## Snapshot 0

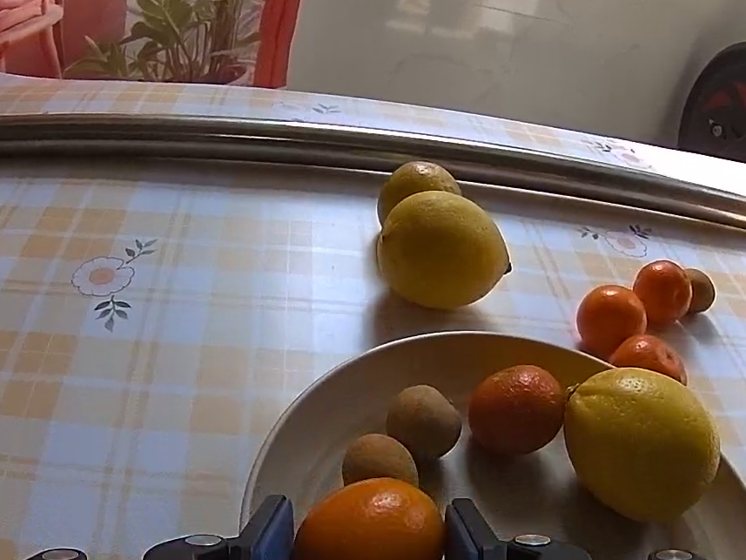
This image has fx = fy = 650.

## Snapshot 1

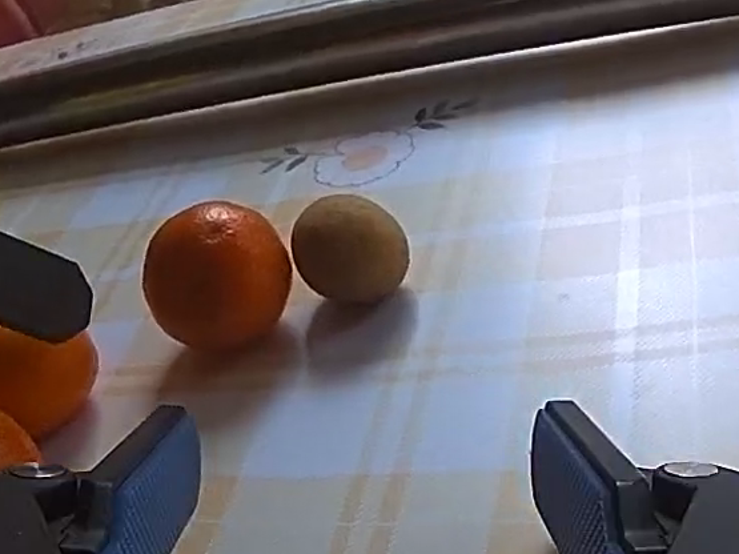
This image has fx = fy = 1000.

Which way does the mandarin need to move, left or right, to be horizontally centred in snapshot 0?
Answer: Left
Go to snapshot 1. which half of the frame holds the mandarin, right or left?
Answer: Left
